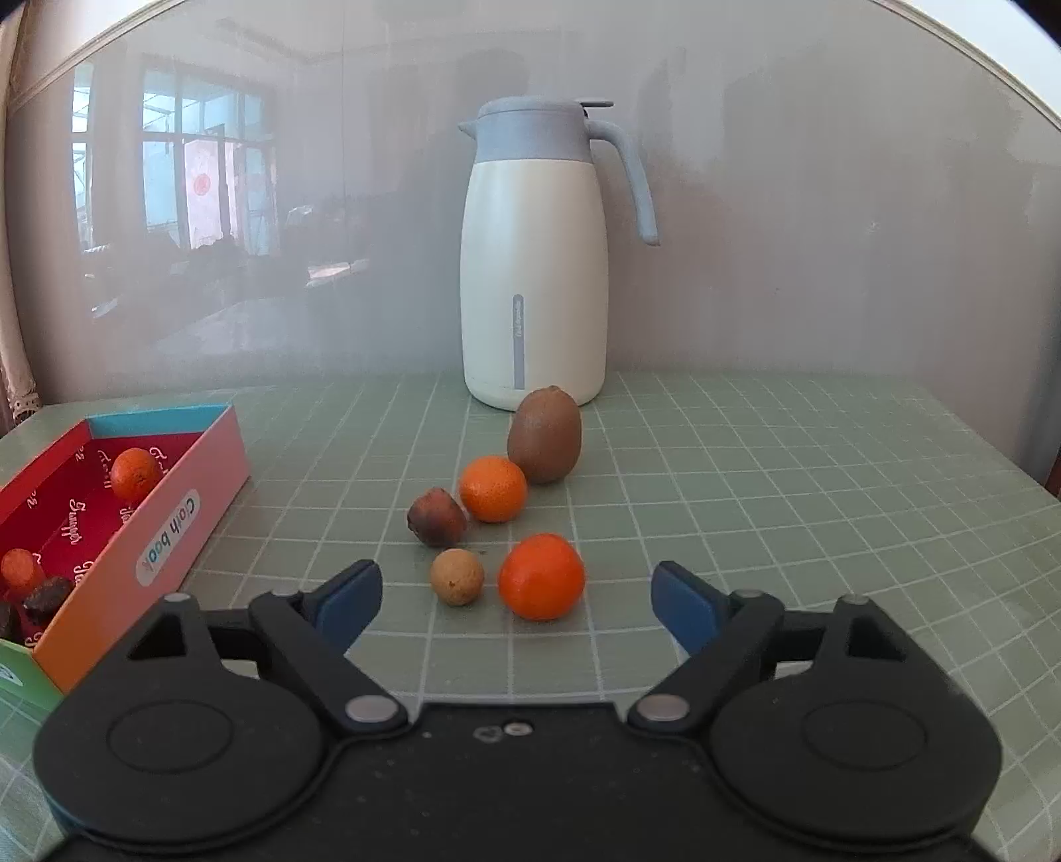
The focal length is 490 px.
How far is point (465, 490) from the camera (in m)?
0.274
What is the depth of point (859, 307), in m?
0.479
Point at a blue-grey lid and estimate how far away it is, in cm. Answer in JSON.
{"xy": [533, 134], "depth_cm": 32.2}
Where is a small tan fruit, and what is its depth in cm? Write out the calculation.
Pixel: (457, 577)
Edges: (457, 548), (457, 607)
Apparent size = 607 - 548 = 59 px
True size: about 2.8 cm
Distance from the camera = focal length * true size / apparent size = 490 * 2.8 / 59 = 23.3 cm
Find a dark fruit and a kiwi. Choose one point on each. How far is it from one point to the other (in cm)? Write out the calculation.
Dark fruit: at (435, 518), depth: about 25.1 cm
Kiwi: at (544, 435), depth: about 29.4 cm
Gap across the image: about 7.3 cm
Depth gap = 29.4 - 25.1 = 4.3 cm
Straight-line distance = sqrt(gap across the image^2 + depth gap^2) = sqrt(7.3^2 + 4.3^2) = 8.5 cm
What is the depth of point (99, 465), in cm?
30.9
